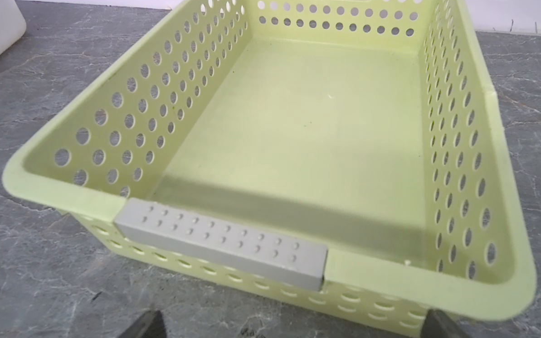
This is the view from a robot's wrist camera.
Between the surface at (347, 284) and the surface at (65, 228), the lens is nearest to the surface at (347, 284).
In camera coordinates, the surface at (197, 116) has a depth of 26.9 cm.
When the surface at (108, 36) and the surface at (281, 85) are compared by camera distance, the farther is the surface at (108, 36).
Measured from the camera, the surface at (180, 201) is 21.9 cm away.
The surface at (489, 184) appears at a camera distance of 12.0 cm.
The real-world distance between the surface at (180, 201) and the surface at (489, 184) is approximately 18.2 cm.
Measured in 3D, the distance from the surface at (281, 85) to the surface at (108, 36) is 25.2 cm.
